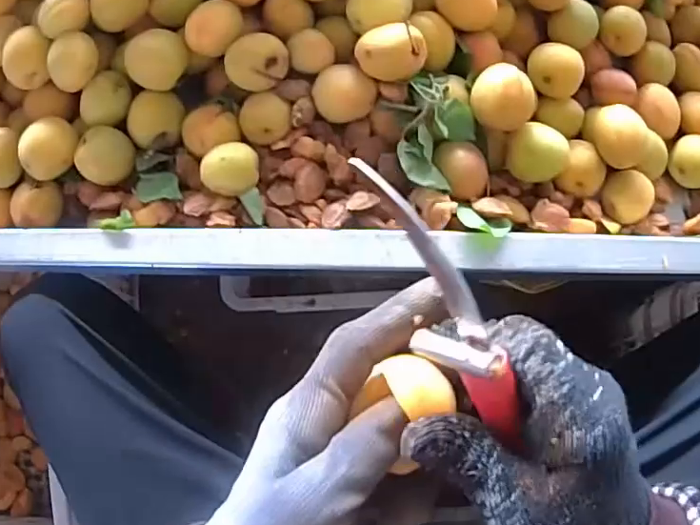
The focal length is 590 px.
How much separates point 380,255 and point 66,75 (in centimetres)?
25.9

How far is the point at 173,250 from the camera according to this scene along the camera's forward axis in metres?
0.376

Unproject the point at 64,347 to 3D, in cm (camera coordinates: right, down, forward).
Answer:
(-19.3, 5.7, 35.9)

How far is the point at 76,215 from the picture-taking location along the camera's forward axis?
418mm

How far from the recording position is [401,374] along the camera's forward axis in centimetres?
22.2

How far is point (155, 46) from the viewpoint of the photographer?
14.82 inches

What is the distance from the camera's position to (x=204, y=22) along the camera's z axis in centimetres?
37.4

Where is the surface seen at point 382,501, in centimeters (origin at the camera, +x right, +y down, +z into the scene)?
(1.4, 10.5, 24.2)

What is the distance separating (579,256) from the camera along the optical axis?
367 mm

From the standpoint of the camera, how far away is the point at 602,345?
783 millimetres

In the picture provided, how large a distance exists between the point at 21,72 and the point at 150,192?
149mm

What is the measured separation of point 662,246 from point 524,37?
198mm

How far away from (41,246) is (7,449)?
1.894ft

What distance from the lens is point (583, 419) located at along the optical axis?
7.45 inches

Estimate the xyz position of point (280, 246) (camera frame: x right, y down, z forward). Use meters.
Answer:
(-0.044, -0.010, 0.370)

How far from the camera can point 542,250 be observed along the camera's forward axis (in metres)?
0.369
